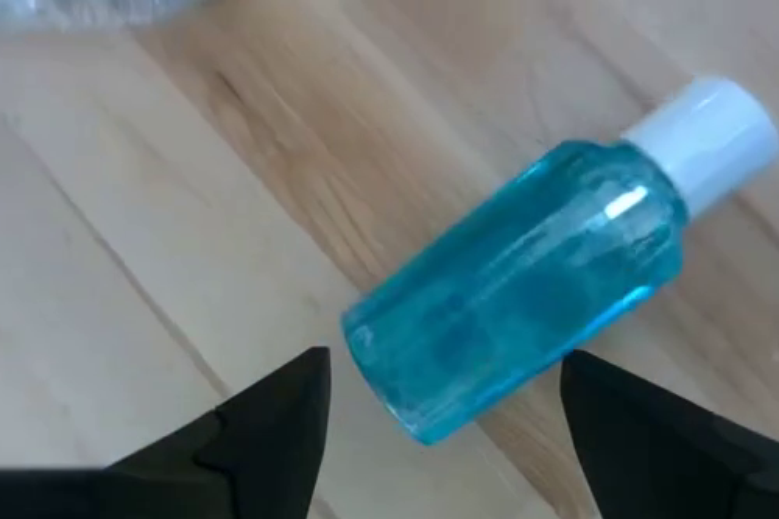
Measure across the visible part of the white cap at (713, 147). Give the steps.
True size ≈ 2.2 cm
Edges: (675, 98), (740, 183)
Size in pixels = √((740 - 675)² + (183 - 98)²) = 107 px
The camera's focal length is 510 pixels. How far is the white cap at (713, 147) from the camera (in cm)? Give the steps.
Distance = focal length × true size / size in pixels = 510 × 2.2 / 107 = 10.5 cm
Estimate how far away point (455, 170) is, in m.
0.12
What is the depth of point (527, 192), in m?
0.10
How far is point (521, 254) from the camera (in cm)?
9.8
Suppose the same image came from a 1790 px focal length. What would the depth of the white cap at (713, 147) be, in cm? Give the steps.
Distance = focal length × true size / size in pixels = 1790 × 2.2 / 107 = 36.8 cm
